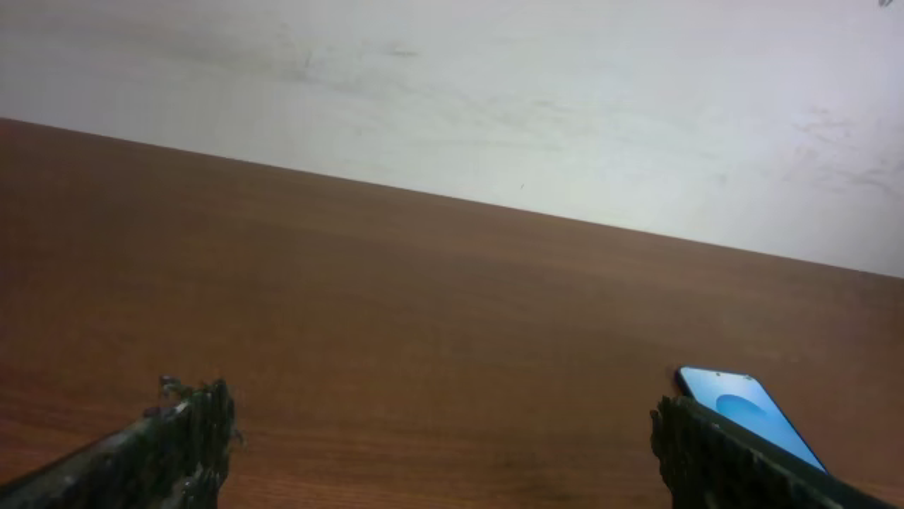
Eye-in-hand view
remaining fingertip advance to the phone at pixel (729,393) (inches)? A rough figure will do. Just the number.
9
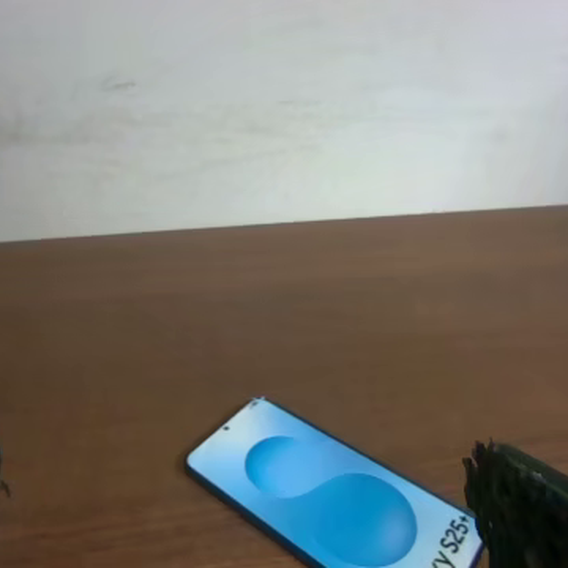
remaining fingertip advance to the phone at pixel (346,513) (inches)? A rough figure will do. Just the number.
5
